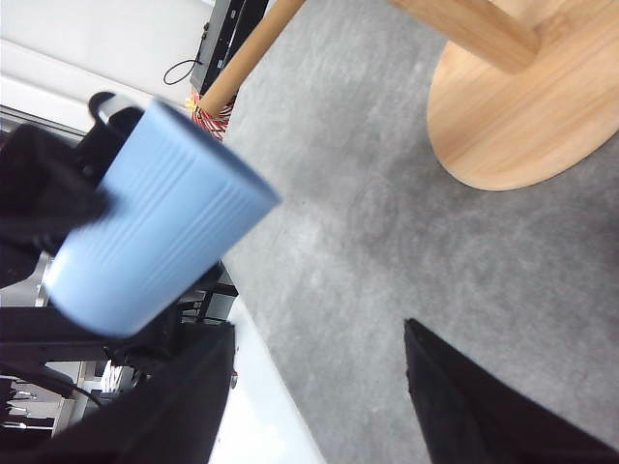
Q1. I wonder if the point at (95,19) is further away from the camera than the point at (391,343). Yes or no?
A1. Yes.

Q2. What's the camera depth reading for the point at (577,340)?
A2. 19.3 cm.

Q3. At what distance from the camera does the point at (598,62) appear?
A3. 20.5 cm.

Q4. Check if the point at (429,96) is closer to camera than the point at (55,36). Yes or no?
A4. Yes.

